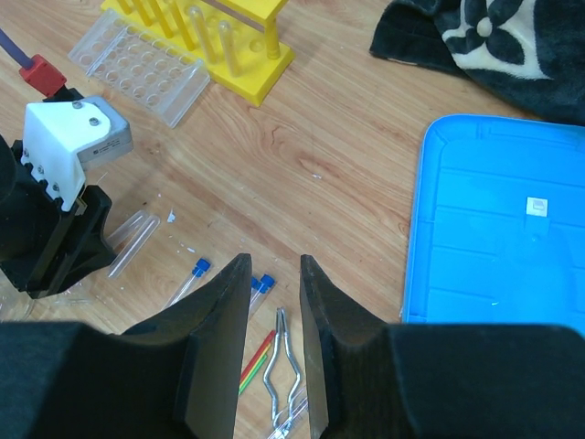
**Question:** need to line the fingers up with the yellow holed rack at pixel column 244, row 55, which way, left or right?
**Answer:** Left.

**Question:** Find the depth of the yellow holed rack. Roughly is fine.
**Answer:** 40 cm.

